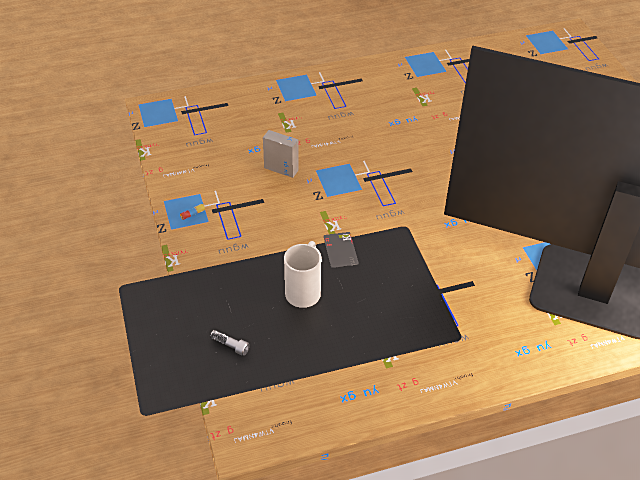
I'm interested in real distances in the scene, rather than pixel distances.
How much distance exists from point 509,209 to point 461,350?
0.872ft

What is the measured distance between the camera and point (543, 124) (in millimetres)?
1400

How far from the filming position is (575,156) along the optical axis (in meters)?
1.42

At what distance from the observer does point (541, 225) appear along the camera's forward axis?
1.55 m

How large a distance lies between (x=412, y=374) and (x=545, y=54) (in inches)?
39.75

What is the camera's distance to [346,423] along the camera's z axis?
1.43 m

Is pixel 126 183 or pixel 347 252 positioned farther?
pixel 126 183

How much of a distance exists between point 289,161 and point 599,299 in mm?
666

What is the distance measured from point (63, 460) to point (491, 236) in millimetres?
1289

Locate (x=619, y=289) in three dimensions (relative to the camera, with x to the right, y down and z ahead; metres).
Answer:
(0.557, 0.092, 1.617)

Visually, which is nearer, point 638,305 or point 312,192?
point 638,305

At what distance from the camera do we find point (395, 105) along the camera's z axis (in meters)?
1.99

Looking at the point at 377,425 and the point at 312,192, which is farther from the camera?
the point at 312,192

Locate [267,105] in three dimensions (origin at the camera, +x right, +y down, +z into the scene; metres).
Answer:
(-0.120, -0.307, 1.985)

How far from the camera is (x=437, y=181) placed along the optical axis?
1.82m

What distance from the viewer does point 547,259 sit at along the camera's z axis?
1.67 metres

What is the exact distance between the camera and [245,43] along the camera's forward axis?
11.563 feet
